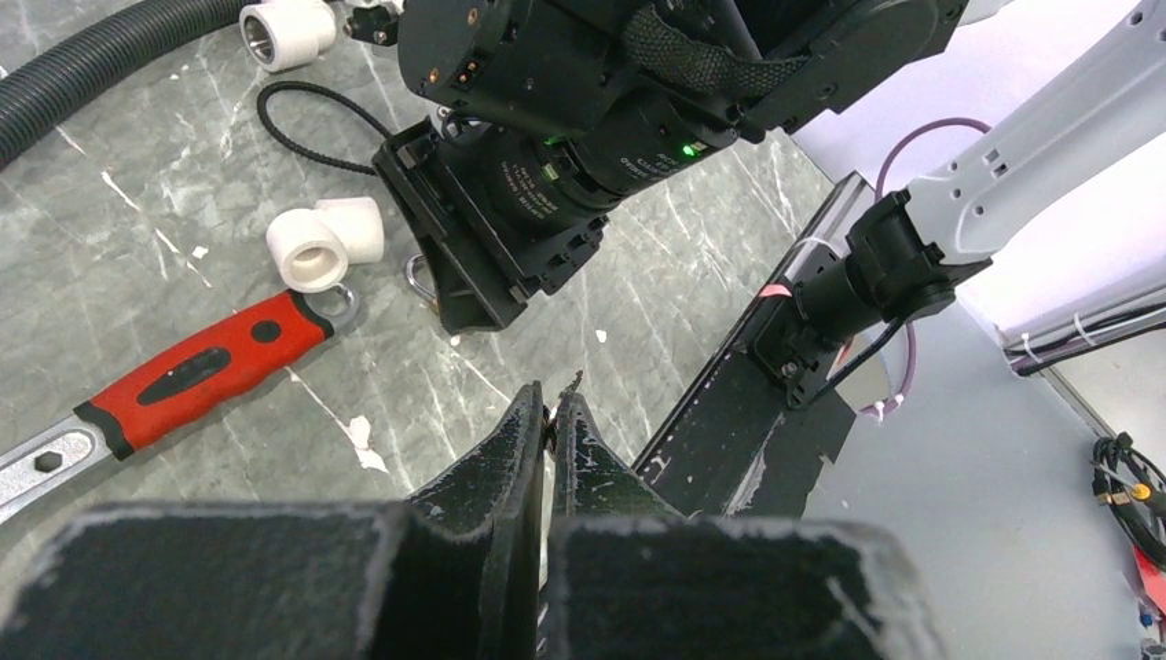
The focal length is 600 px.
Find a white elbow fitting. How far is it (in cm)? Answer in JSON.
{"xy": [326, 237], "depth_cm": 30.2}
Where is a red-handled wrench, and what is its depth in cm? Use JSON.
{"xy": [224, 358], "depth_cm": 27.9}
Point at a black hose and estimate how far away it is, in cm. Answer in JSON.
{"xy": [50, 88], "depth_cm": 29.3}
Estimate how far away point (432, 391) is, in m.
0.34
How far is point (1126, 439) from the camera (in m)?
0.71
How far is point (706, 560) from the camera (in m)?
0.03
